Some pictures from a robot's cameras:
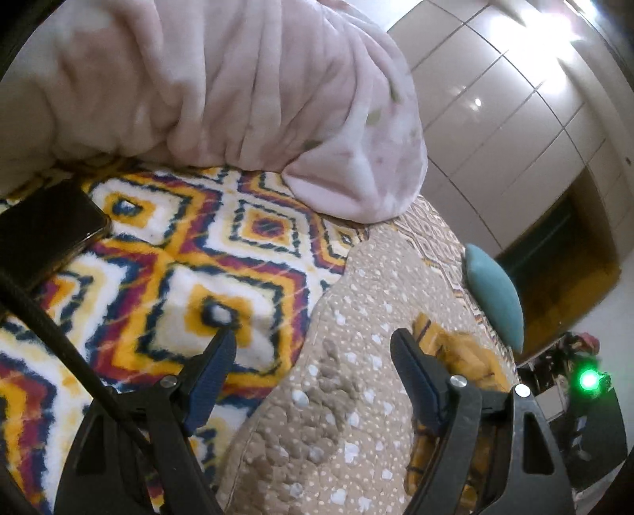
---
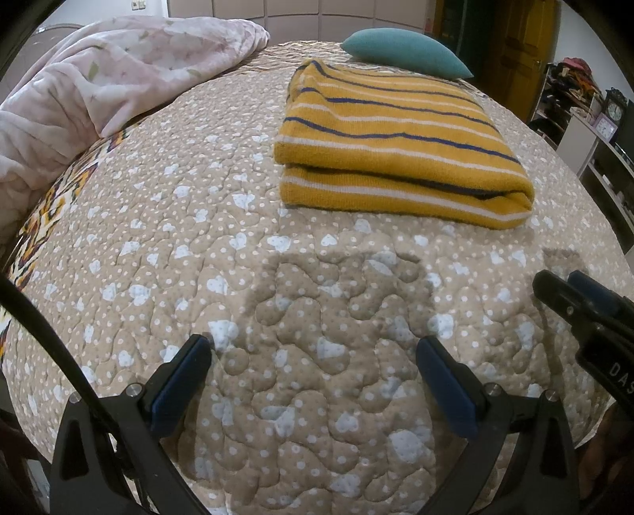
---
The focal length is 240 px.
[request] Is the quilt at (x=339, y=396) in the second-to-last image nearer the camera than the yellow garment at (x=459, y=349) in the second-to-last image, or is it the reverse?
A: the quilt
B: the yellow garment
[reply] A
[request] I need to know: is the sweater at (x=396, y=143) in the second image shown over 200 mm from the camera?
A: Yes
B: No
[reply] B
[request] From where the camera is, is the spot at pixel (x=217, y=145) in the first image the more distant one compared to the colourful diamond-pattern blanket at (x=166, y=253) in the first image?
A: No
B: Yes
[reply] B
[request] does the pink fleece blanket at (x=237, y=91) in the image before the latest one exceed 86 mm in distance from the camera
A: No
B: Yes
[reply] B
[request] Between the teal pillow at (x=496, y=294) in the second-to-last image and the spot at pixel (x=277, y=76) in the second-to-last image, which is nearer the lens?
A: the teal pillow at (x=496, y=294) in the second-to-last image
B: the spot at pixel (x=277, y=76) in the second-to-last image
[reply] B
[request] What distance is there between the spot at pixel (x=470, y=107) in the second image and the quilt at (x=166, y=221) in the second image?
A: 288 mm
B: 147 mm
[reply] A
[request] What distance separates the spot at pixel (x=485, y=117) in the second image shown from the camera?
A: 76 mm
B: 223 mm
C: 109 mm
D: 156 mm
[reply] D
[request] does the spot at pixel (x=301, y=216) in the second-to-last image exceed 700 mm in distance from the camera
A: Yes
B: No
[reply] B
